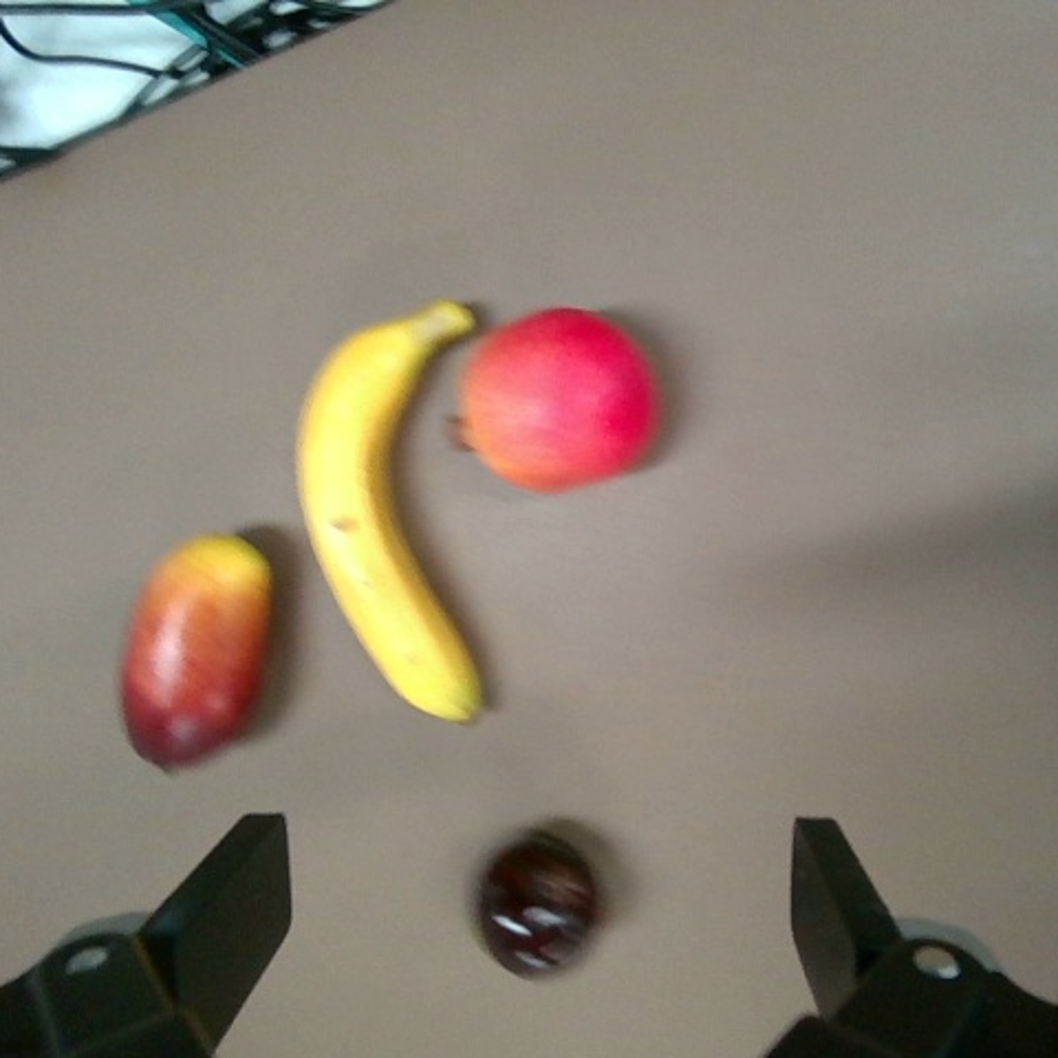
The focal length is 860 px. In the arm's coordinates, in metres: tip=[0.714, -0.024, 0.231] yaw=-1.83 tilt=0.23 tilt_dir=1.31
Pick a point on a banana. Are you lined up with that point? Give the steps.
Banana: pixel (378, 519)
Spot straight below the gripper: (688, 630)
Gap right in the image ≈ -0.135 m
Gap up in the image ≈ 0.053 m
Image right, in the arm's axes = (cos(yaw), sin(yaw)) = (cos(-1.83), sin(-1.83)) = (-0.256, -0.967)
Image up, in the arm's axes = (-sin(yaw), cos(yaw)) = (0.967, -0.256)
Move = gap right × image right + gap up × image up = -0.135 × (-0.256, -0.967) + 0.053 × (0.967, -0.256) = (0.086, 0.117) m
New position = tip + move = (0.714, -0.024) + (0.086, 0.117) = (0.800, 0.093) m
Distance to move = √(0.086² + 0.117²) = 0.145 m
Lined up (within 0.02 m)? 0.145 ≥ 0.02, so no
